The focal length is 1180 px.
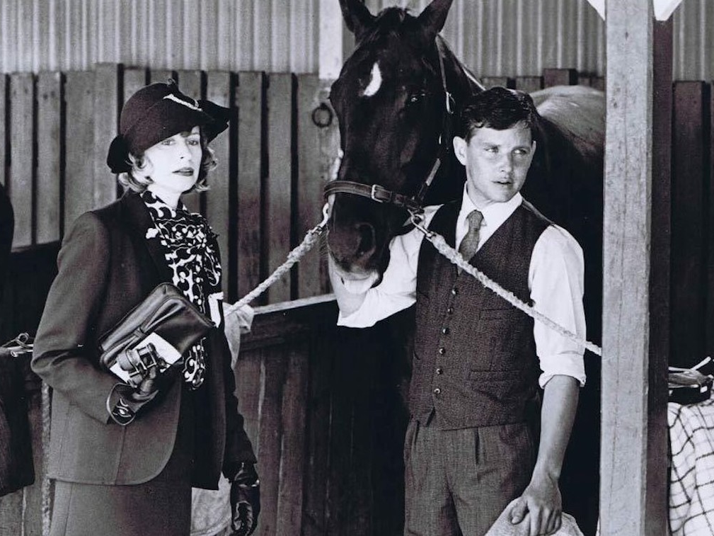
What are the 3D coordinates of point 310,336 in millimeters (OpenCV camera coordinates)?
(-176, 258, 4435)

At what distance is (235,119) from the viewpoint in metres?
7.34

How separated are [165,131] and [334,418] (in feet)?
5.94

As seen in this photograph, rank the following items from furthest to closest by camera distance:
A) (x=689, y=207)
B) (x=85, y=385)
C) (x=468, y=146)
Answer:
(x=689, y=207), (x=468, y=146), (x=85, y=385)

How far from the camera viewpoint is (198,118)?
3095 mm

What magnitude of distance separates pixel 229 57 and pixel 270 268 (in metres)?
1.35

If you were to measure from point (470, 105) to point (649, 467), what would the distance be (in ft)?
3.64

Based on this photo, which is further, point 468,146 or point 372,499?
point 372,499

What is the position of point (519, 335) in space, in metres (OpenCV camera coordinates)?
(0.45, 0.19, 3.29)

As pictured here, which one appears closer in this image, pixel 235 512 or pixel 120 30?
pixel 235 512

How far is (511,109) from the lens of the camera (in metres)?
3.31

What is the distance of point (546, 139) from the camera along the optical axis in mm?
4059

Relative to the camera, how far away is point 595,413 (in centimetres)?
414

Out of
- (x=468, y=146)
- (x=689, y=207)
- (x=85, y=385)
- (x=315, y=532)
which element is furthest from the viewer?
(x=689, y=207)

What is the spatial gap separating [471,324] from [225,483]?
111 centimetres

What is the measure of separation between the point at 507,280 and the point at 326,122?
3.90m

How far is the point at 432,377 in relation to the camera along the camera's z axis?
332 cm

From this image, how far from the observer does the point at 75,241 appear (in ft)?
9.61

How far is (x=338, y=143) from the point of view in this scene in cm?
693

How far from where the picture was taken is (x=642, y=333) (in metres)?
3.08

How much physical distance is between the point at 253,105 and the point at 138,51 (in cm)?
87

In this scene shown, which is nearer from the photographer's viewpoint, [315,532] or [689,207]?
[315,532]

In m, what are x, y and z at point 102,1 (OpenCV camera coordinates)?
(-1.63, -1.70, 7.53)
